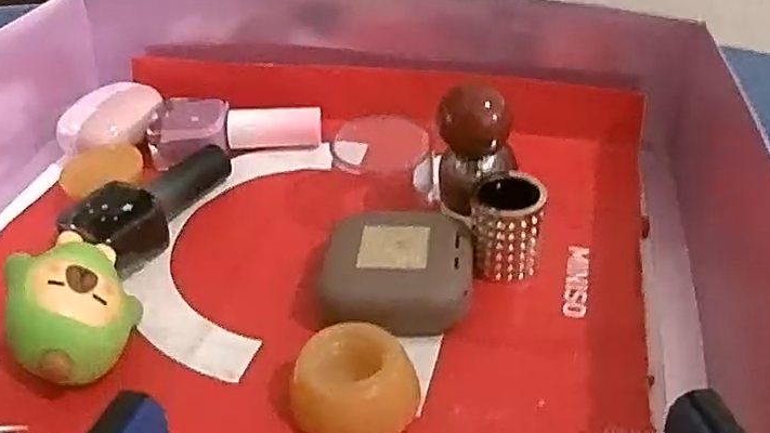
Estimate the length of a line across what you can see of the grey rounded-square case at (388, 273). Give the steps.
Real span ≈ 4.8 cm
Edge pixels: (316, 273), (472, 273)
Span in pixels = 472 - 316 = 156 px
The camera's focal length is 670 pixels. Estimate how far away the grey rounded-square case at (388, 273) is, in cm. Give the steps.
Depth = focal length × real span / span in pixels = 670 × 4.8 / 156 = 20.6 cm
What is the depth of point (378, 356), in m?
0.18
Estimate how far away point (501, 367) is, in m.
0.19
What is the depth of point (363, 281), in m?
0.20
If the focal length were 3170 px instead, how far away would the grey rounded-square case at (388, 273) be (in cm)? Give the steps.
Depth = focal length × real span / span in pixels = 3170 × 4.8 / 156 = 97.5 cm
